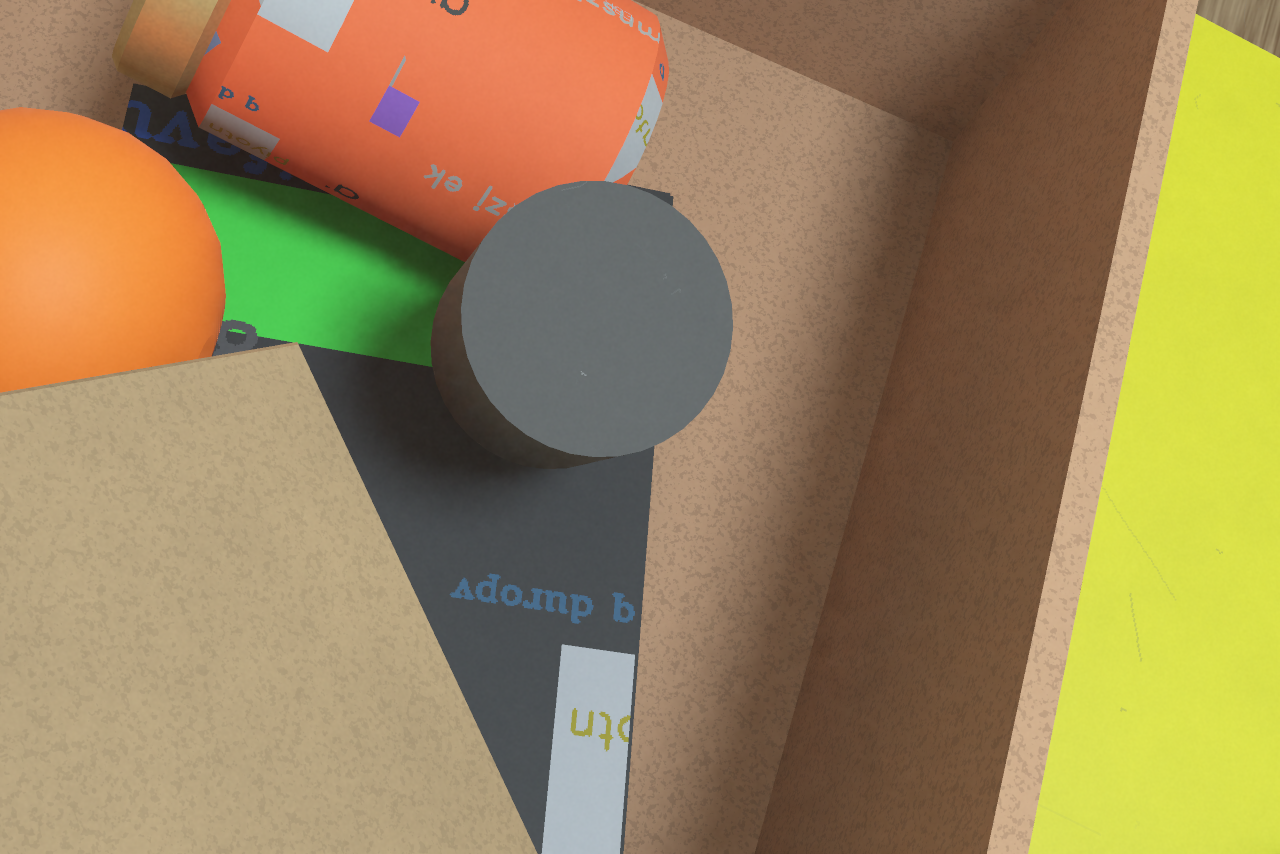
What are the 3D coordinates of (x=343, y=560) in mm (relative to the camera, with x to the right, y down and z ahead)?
(-47, 21, 251)

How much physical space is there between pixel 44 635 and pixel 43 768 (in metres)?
0.018

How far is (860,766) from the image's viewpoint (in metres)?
0.290

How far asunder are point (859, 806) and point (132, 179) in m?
0.169

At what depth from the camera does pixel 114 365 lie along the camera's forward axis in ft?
0.881

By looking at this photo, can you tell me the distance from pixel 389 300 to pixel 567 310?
0.092 meters

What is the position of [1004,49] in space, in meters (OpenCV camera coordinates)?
(0.089, -0.092, 0.385)

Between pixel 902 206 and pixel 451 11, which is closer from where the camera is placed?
pixel 451 11

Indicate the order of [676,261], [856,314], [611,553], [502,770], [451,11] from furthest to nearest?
[856,314] > [611,553] > [502,770] > [451,11] > [676,261]

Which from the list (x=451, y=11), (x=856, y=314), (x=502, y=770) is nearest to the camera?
(x=451, y=11)

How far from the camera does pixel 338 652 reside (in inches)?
9.52

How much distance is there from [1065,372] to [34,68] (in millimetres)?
240

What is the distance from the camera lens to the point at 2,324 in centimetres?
25.8

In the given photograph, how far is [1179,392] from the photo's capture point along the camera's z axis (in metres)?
0.412

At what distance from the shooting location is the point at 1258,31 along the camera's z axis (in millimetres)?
1467

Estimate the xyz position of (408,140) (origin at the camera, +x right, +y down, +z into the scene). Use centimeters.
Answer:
(-4.4, -5.4, 29.9)

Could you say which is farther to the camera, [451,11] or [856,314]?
[856,314]

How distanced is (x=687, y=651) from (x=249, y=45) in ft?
0.511

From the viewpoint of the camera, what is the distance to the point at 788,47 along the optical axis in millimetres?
408

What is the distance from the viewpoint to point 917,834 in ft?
0.820

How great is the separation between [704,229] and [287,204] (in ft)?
0.335

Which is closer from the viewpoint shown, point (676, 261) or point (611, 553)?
point (676, 261)

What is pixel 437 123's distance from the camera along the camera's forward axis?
0.977ft
